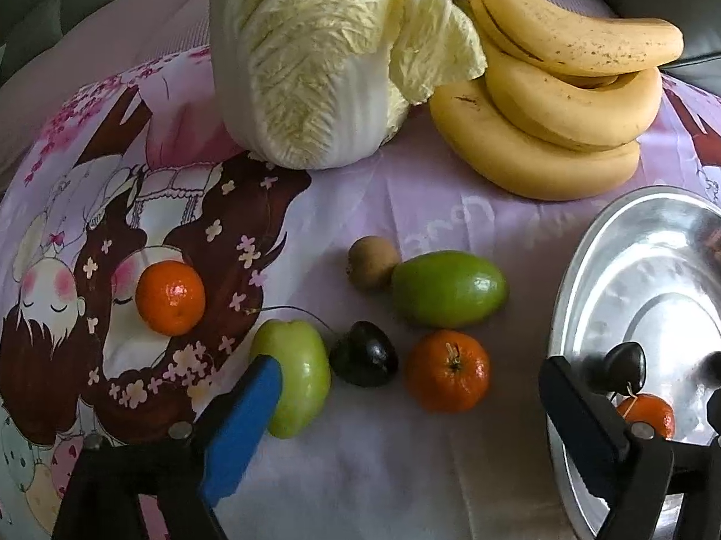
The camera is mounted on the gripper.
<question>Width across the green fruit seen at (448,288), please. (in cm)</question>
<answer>3.5 centimeters</answer>
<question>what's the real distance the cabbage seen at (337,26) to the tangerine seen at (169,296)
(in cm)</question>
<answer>14.5 centimeters</answer>
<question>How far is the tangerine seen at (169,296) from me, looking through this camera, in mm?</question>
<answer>141 millimeters</answer>
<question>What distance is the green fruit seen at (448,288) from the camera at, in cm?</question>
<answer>14.7 centimeters</answer>
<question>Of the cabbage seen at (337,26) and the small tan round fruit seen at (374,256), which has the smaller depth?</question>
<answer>The cabbage</answer>
